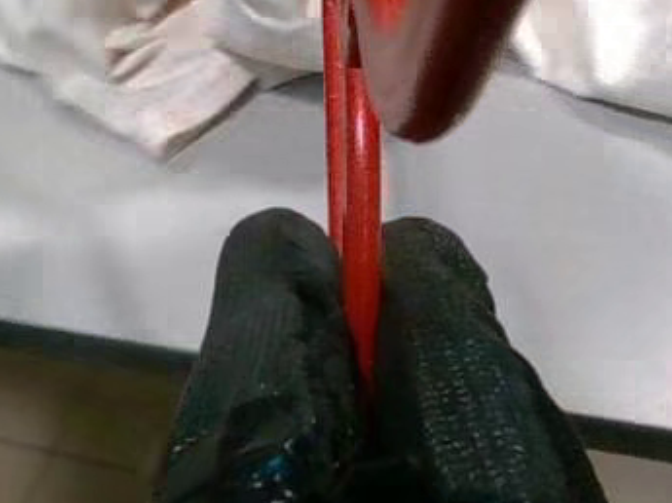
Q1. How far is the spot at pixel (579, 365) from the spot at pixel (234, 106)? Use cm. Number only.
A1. 15.4

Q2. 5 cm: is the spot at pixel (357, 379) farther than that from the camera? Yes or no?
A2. yes

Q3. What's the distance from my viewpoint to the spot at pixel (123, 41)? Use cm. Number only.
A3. 30.9

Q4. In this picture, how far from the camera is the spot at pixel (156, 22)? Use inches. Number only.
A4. 12.4

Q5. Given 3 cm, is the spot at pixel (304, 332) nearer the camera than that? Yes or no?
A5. no

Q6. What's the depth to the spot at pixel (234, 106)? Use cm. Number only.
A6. 29.4

